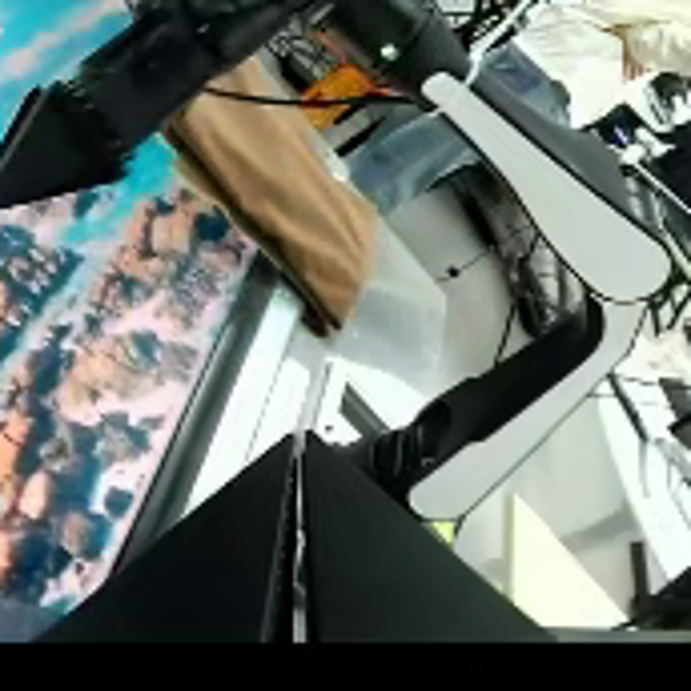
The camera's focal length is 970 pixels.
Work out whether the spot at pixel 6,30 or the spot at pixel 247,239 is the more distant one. spot at pixel 247,239
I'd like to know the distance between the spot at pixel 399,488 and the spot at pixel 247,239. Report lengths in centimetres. 33.8
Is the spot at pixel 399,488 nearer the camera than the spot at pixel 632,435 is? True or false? True.
